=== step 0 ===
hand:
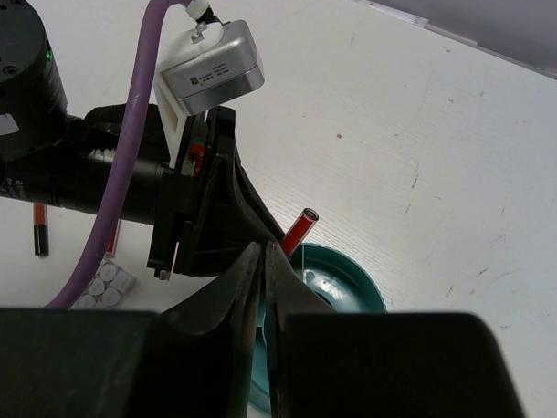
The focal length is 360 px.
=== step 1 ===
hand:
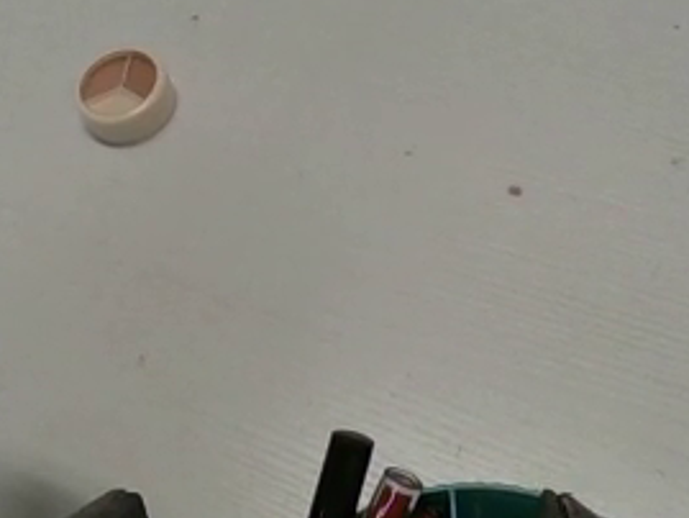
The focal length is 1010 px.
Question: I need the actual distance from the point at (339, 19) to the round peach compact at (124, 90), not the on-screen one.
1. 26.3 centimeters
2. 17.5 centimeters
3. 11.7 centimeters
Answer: 3

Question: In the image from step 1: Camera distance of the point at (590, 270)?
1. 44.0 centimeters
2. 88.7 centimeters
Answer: 1

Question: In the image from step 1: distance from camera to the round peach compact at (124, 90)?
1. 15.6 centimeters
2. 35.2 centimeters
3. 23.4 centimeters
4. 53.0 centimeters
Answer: 4

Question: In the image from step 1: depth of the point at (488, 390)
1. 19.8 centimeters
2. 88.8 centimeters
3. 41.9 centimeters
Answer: 3

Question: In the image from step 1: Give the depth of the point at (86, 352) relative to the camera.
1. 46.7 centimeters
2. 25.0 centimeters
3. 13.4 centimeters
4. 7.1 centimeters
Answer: 1

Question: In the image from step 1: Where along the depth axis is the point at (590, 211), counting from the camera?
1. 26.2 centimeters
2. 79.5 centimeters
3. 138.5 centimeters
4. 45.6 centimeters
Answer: 4

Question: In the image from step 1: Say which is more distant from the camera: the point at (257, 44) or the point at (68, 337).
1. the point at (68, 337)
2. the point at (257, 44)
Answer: 2

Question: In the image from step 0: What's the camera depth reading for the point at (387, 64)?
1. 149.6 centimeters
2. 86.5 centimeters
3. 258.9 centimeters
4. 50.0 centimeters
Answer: 4

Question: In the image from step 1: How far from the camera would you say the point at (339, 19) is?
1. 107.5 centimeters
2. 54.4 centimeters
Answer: 2

